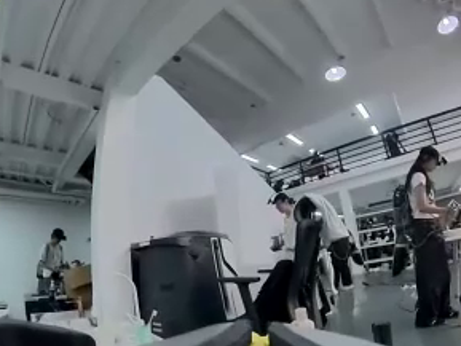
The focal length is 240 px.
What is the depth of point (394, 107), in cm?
570.1
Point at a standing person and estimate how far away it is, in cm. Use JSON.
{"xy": [431, 233], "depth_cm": 185.1}
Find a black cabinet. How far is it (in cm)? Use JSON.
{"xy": [174, 278], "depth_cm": 148.9}
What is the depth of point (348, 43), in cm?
532.6
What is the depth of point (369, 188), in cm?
608.2
